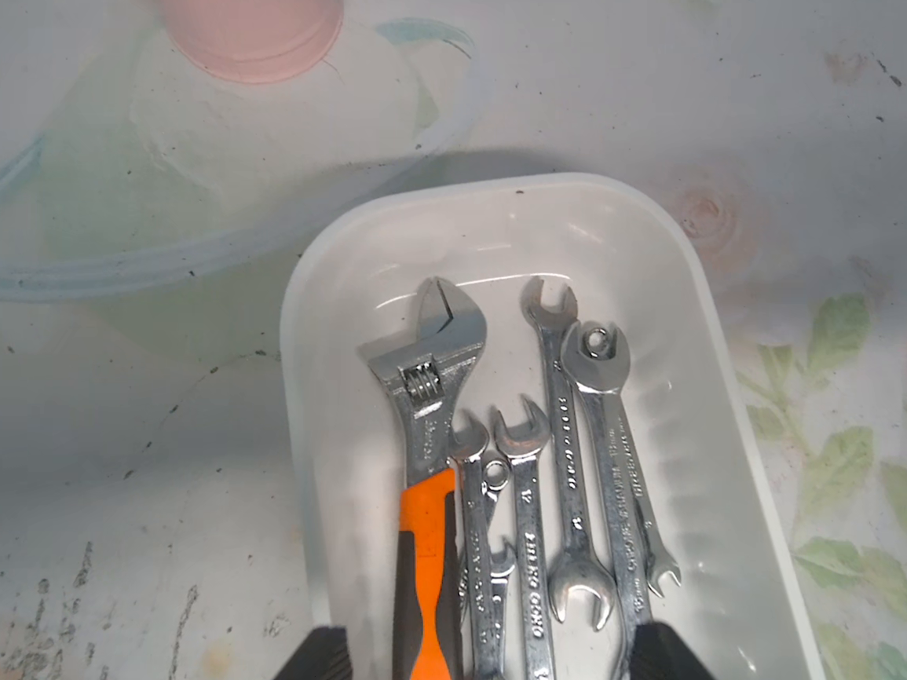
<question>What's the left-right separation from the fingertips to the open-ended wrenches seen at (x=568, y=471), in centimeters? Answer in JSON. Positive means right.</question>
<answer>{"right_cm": 3.7}</answer>
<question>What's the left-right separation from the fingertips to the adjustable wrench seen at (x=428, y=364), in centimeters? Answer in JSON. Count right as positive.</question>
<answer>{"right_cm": -2.9}</answer>
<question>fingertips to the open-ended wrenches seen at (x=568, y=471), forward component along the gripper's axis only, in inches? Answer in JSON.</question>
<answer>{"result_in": 5.2}</answer>
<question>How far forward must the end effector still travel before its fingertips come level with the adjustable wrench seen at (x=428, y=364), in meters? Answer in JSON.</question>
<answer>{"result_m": 0.154}</answer>
